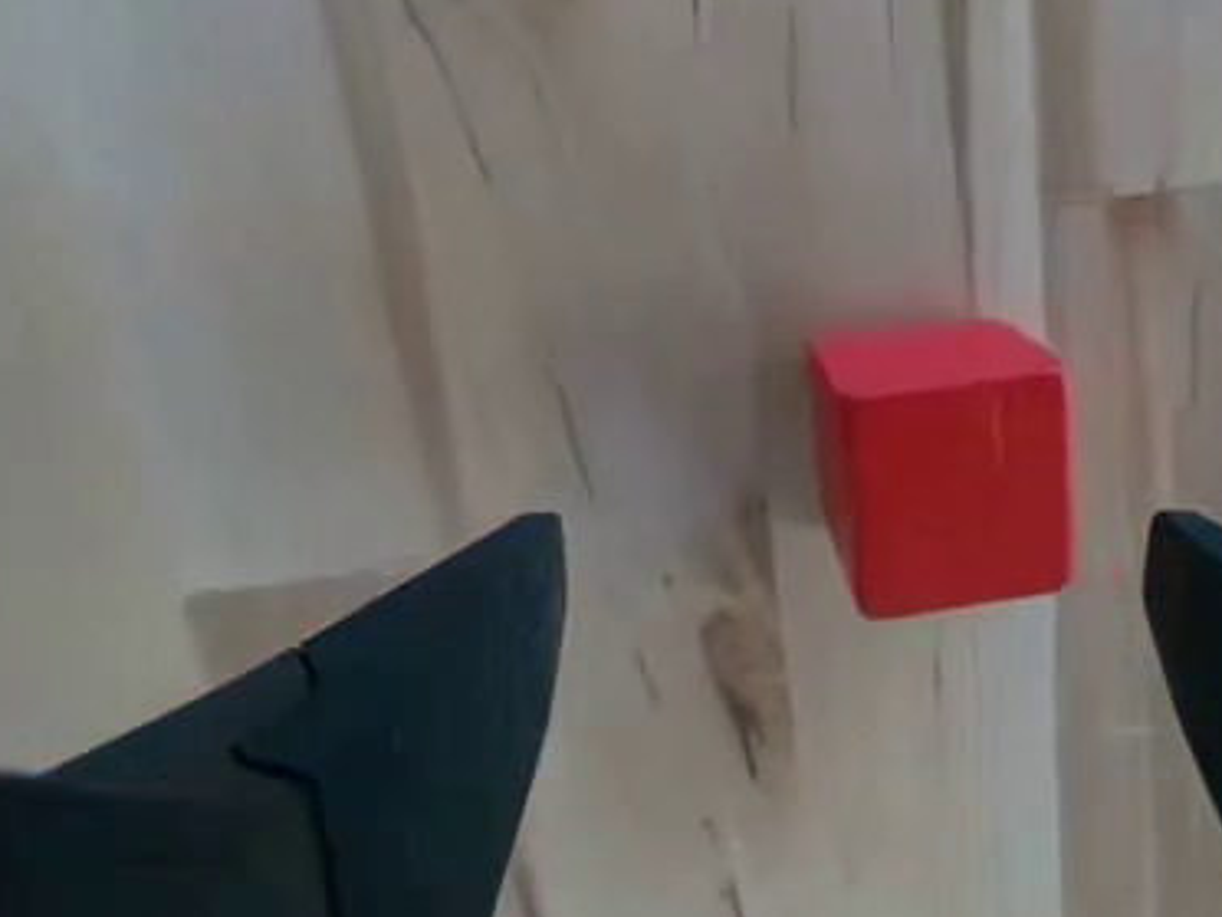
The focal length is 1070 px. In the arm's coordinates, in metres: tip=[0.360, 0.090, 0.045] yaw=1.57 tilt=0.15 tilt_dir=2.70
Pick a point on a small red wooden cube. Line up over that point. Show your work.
Small red wooden cube: pixel (937, 399)
Spot straight below the gripper: (837, 478)
Gap right in the picture ≈ 0.012 m
Gap up in the picture ≈ 0.011 m
Picture right, in the arm's axes = (cos(yaw), sin(yaw)) = (cos(1.57), sin(1.57)) = (0.001, 1.000)
Picture up, in the arm's axes = (-sin(yaw), cos(yaw)) = (-1.000, 0.001)
Move = gap right × picture right + gap up × picture up = 0.012 × (0.001, 1.000) + 0.011 × (-1.000, 0.001) = (-0.011, 0.012) m
Target = tip + move = (0.360, 0.090) + (-0.011, 0.012) = (0.349, 0.102) m
Distance to move = √((-0.011)² + 0.012²) = 0.016 m
Already lined up (within 0.02 m)? 0.016 < 0.02, so yes
